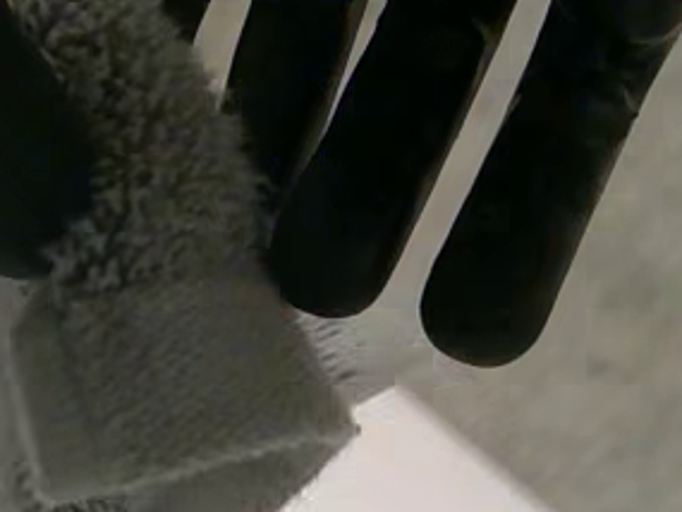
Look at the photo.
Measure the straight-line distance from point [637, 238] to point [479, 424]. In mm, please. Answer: Around 170 mm
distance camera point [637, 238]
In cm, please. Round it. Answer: Around 66 cm
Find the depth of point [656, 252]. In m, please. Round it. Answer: Around 0.66 m
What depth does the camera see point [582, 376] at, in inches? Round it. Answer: Around 27 in
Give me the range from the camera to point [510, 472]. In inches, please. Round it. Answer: Around 28 in
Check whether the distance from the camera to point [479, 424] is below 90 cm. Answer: Yes
